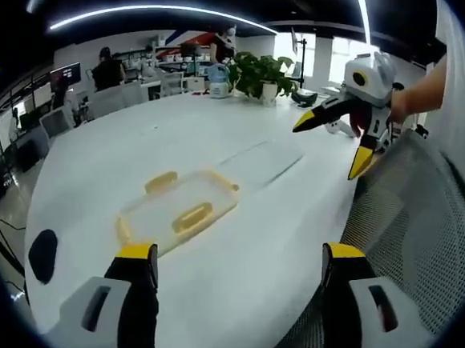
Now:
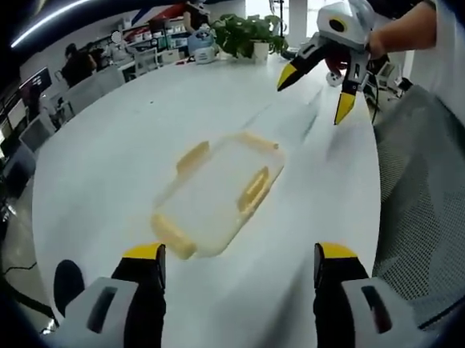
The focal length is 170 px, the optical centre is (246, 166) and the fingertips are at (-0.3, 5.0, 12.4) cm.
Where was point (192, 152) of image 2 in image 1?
[159, 178]
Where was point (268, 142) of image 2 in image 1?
[228, 183]
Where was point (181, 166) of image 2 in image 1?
[149, 187]
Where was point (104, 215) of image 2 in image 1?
[87, 208]
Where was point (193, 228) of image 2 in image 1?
[141, 235]
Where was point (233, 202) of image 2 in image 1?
[170, 224]
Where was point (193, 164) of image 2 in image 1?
[161, 188]
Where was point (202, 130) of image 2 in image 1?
[184, 160]
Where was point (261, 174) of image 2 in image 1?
[201, 207]
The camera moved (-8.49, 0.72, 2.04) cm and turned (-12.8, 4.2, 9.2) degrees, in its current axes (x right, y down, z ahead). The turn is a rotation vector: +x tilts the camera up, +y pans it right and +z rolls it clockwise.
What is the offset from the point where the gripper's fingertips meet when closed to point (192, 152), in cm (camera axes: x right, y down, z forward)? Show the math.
In image 1: (159, 178)
Lens distortion: too large to triangulate
Depth by eye ≈ 21.4 cm
Right of the camera ≈ -7.0 cm
Down from the camera ≈ -1.9 cm
From the fingertips = (right, down, depth) - fingertips = (-7.0, -1.9, 21.4) - (-0.3, 5.0, 12.4) = (-6.7, -6.9, 9.0) cm
Is that point where the fingertips would close? no
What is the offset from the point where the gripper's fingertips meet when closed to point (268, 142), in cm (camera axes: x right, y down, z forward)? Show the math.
In image 1: (228, 183)
Lens distortion: small
Without the rotation = (228, 183) rotated by (12.8, -4.2, -9.2) degrees = (215, 149)
Parallax in x = 215 - 268 = -53 px
Pixels from centre = 215 - 246 = -31 px
Depth = (focal length * move right - pixels from centre * move ahead) / parallax = (170 * (-8.49) - (-31) * 2.04) / (-53) = (-1443.3 - (-63.24)) / (-53) = -1380.06 / (-53) = 26.0 cm
Right of the camera = (x - centre x) * depth / focal length = (268 - 246) * 26.0 / 170 = 3.4 cm
Down from the camera = (y - centre y) * depth / focal length = (142 - 166) * 26.0 / 170 = -3.7 cm
From the fingertips = (right, down, depth) - fingertips = (3.4, -3.7, 26.0) - (-0.3, 5.0, 12.4) = (3.7, -8.7, 13.6) cm
Is that point where the fingertips would close? no
